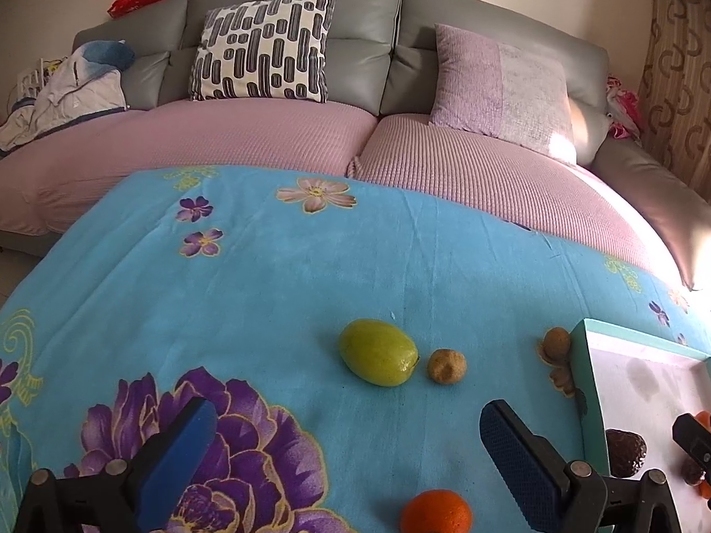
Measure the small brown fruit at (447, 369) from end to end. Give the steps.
Actual span ≈ 2.3 cm
Endpoints: (447, 348), (447, 384)
Span in the image = 384 - 348 = 36 px
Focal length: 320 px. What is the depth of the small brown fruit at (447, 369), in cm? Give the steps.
Distance from the camera = focal length * actual span / span in the image = 320 * 2.3 / 36 = 20.4 cm
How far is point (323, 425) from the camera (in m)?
0.17
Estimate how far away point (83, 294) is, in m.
0.20
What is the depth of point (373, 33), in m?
0.70
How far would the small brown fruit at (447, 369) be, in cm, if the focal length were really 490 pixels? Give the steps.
Distance from the camera = focal length * actual span / span in the image = 490 * 2.3 / 36 = 31.3 cm
